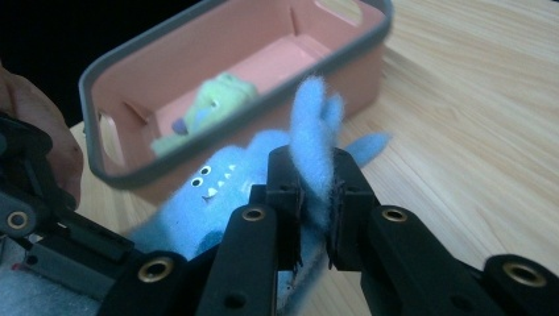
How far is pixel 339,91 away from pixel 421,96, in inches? 3.6in or so.
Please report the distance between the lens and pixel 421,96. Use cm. Approximately 27.5cm.
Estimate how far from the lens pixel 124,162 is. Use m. Depth: 0.265m.
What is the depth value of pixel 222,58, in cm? It's about 36.5cm away.
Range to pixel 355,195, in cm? Looks like 7.4cm.
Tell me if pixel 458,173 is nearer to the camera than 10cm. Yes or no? no
